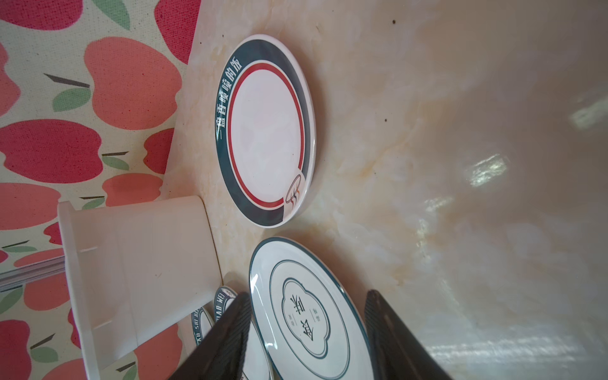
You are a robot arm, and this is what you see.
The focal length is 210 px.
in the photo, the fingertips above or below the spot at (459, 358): above
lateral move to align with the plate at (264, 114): 0.05 metres to the left
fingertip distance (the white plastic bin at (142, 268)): 0.33 metres
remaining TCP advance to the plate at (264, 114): 0.18 metres
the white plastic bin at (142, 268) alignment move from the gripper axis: 0.24 metres to the left; 0.16 metres down
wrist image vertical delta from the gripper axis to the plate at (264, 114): 0.04 metres up
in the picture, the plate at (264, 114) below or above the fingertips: above
